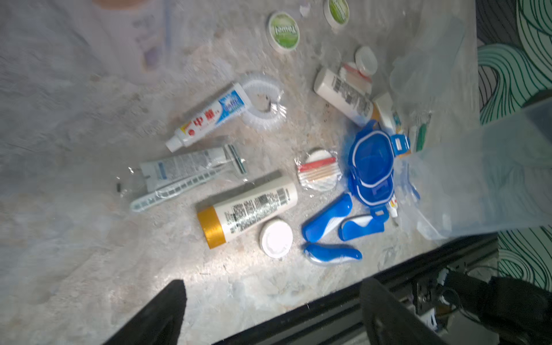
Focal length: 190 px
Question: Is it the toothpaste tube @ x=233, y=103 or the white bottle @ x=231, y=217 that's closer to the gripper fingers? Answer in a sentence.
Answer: The white bottle is nearer.

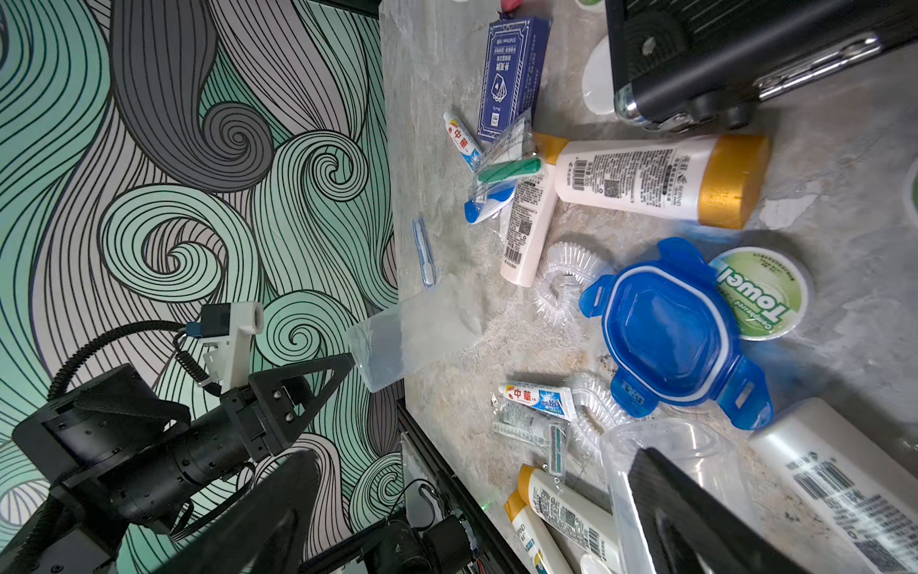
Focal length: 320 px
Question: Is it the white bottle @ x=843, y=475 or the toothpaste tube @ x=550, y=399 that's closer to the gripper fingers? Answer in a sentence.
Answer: The white bottle is nearer.

